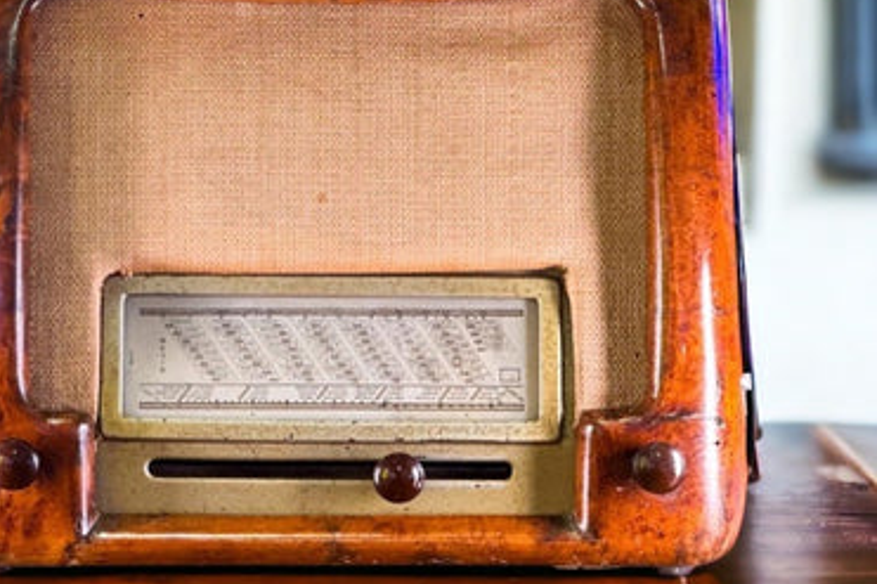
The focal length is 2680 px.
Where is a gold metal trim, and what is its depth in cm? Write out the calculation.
Position in the image: (332, 495)
Edge pixels: (100, 481), (573, 485)
Apparent size = sqrt((573 - 100)^2 + (485 - 481)^2) = 473 px
Physical size ≈ 25.2 cm
Distance = focal length * physical size / apparent size = 2680 * 25.2 / 473 = 142.8 cm
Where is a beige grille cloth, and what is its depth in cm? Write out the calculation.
Position in the image: (332, 157)
Edge pixels: (24, 161), (644, 152)
Apparent size = sqrt((644 - 24)^2 + (161 - 152)^2) = 620 px
Physical size ≈ 32.8 cm
Distance = focal length * physical size / apparent size = 2680 * 32.8 / 620 = 141.8 cm
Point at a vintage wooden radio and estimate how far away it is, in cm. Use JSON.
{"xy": [339, 225], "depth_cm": 142.8}
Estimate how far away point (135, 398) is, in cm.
143.6
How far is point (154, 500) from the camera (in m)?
1.437
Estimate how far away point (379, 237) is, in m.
1.428
